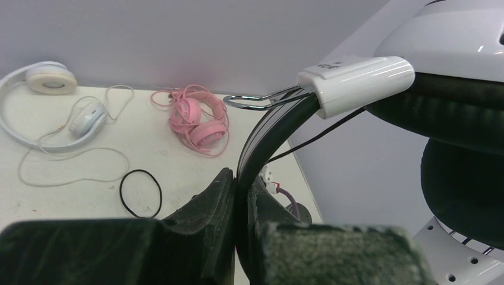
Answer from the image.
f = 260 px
To fit around the earcup @ <186, 112>, the fingers should spread 9cm.
The pink corded headset @ <198, 135> lies at roughly 71cm from the camera.
The camera is separated from the earcup @ <186, 112> by 70cm.
